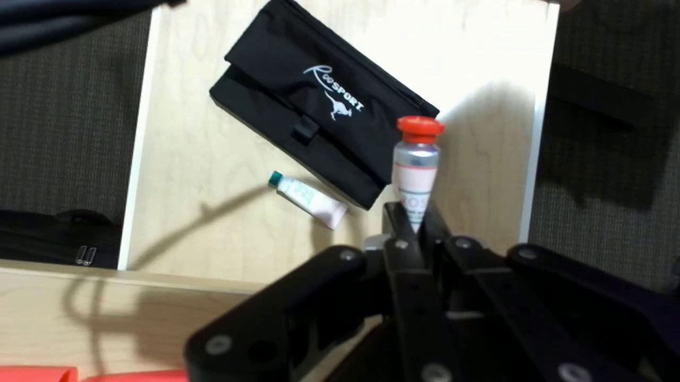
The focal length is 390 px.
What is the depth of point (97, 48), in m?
1.019
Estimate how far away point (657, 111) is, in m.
1.058
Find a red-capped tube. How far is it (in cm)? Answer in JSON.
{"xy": [416, 175], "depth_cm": 15.4}
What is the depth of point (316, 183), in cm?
33.7
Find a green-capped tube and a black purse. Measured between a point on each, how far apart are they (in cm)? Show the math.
Green-capped tube: at (311, 198), depth ~ 33.2 cm
Black purse: at (319, 116), depth ~ 31.9 cm
Difference in the image plane ~ 6.8 cm
Depth difference = 33.2 - 31.9 = 1.3 cm
Total distance = sqrt(difference in the image plane**2 + depth difference**2) = sqrt(6.8**2 + 1.3**2) = 6.9 cm
